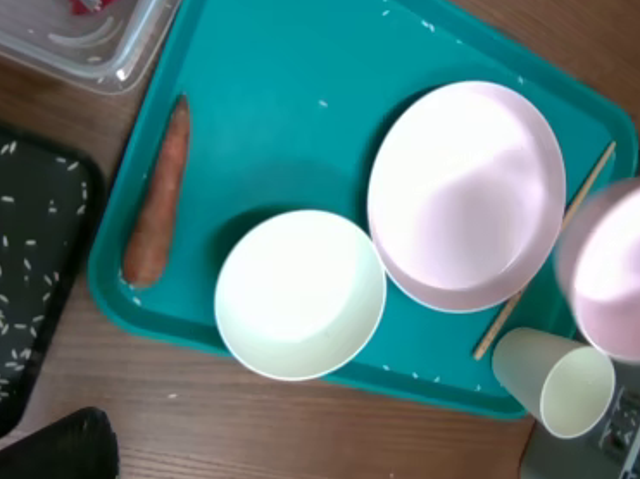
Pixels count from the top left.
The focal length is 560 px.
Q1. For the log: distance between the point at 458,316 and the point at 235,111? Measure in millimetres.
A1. ~251 millimetres

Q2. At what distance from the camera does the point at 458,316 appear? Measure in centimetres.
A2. ~48.0 centimetres

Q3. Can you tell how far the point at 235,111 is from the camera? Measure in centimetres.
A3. ~39.5 centimetres

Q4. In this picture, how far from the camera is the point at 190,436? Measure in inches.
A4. ~17.0 inches

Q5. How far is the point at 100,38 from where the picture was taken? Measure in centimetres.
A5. ~36.4 centimetres

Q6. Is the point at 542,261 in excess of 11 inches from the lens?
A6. yes

